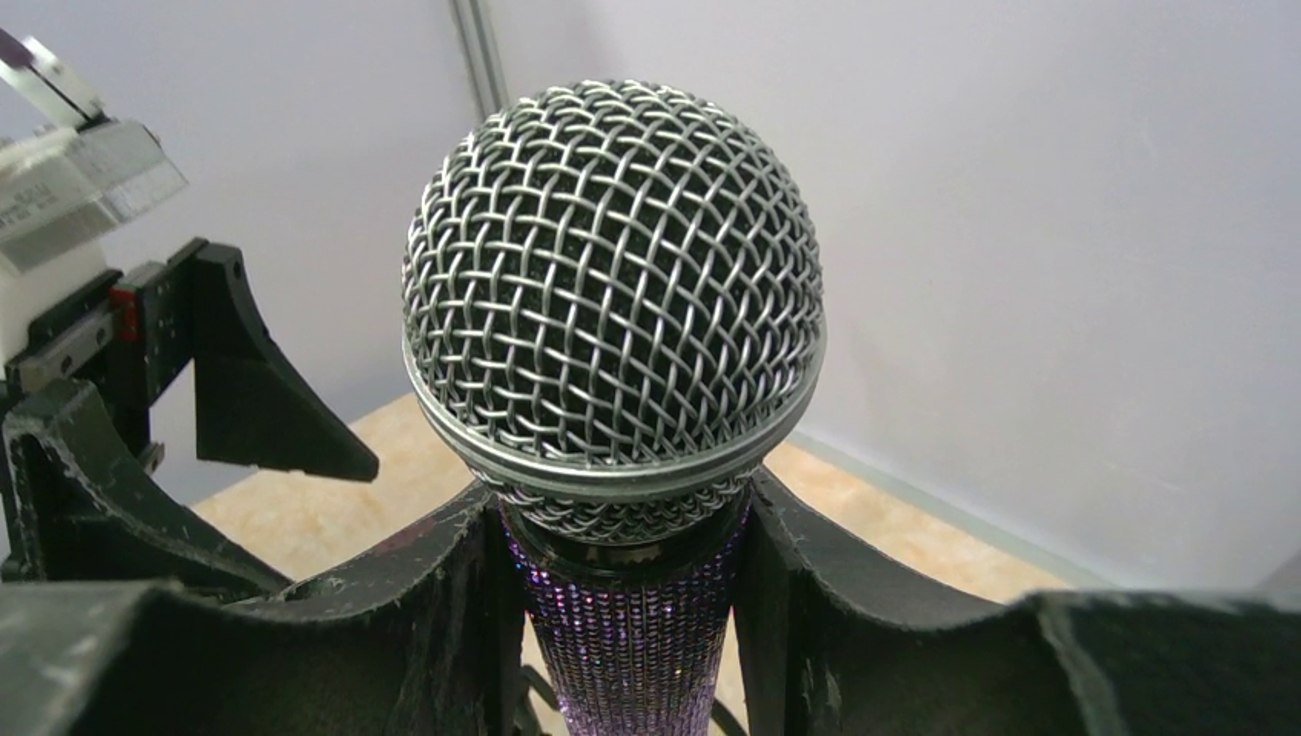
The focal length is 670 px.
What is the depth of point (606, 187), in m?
0.07
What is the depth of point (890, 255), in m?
0.52
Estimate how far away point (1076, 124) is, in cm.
38.6
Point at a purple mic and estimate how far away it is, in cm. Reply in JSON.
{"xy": [615, 333], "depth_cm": 7.0}
